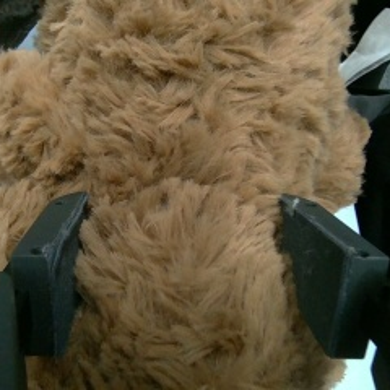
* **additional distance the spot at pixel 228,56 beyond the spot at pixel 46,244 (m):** 0.03
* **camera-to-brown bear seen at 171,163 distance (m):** 0.10
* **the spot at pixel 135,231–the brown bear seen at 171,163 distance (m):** 0.02
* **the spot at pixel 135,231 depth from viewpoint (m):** 0.09
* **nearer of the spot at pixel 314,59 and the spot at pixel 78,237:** spot at pixel 78,237
